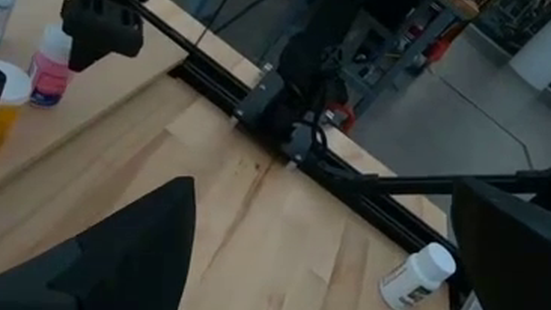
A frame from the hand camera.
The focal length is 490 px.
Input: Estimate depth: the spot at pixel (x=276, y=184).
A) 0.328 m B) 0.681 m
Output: B) 0.681 m
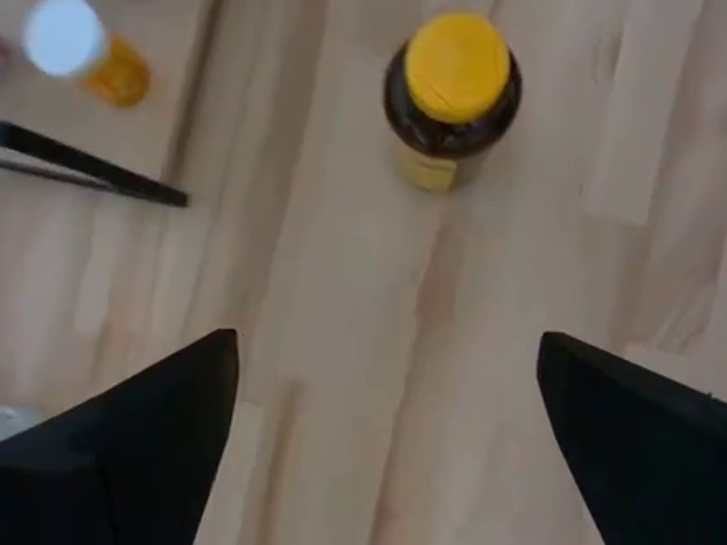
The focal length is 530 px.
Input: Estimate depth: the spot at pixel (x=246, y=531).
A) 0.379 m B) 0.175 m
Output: A) 0.379 m
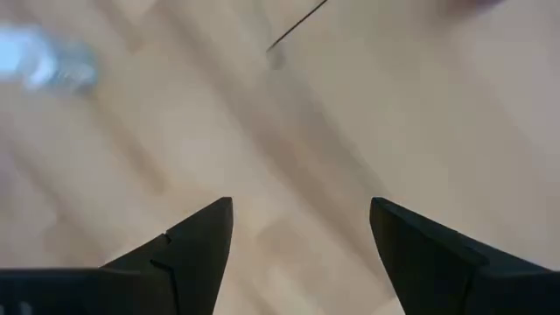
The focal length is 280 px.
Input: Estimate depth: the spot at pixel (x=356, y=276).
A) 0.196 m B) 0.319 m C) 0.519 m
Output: B) 0.319 m
